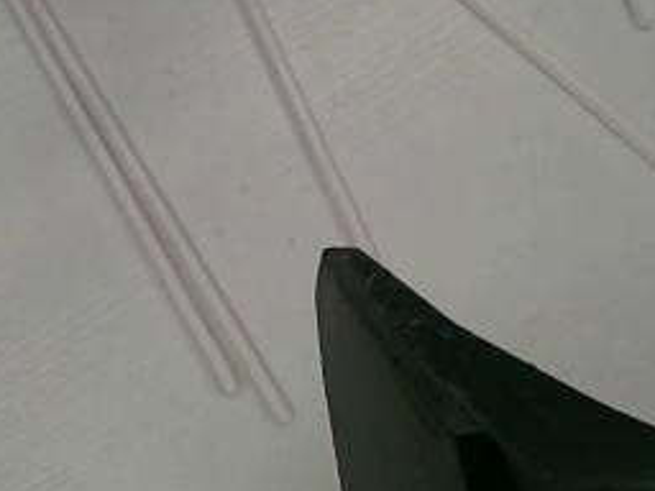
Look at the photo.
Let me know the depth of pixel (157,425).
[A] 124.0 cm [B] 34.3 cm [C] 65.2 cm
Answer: [B]
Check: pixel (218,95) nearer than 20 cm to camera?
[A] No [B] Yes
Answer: [A]
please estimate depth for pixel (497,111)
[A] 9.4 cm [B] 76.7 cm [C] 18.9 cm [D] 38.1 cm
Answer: [D]
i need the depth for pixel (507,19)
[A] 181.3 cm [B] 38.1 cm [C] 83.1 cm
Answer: [B]
